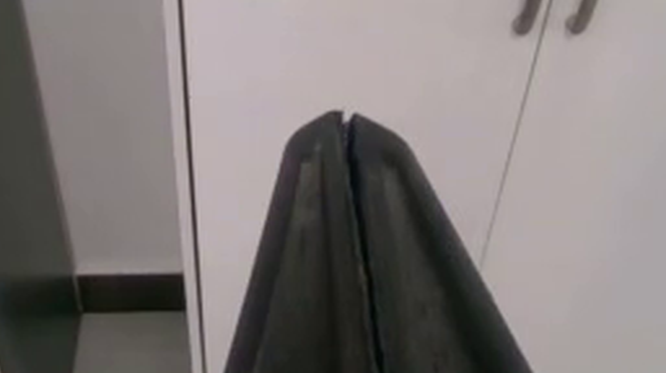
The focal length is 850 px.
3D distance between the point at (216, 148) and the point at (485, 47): 0.23 m.
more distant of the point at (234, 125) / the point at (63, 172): The point at (63, 172).
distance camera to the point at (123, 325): 1.27 m.
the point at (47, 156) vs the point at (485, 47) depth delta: 0.39 m.
